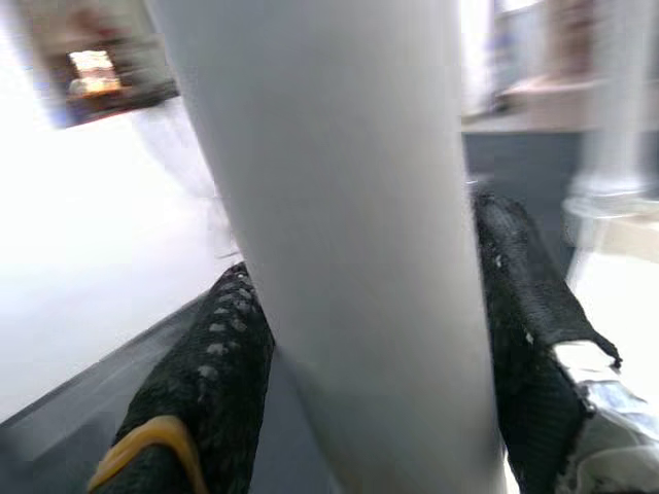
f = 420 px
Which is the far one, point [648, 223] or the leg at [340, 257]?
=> Point [648, 223] lies farther out.
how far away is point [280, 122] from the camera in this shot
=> I'd estimate 5 cm.
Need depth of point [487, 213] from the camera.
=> Looks like 7 cm.
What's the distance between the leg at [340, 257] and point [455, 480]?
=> Around 4 cm.
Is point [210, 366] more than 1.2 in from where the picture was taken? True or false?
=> True
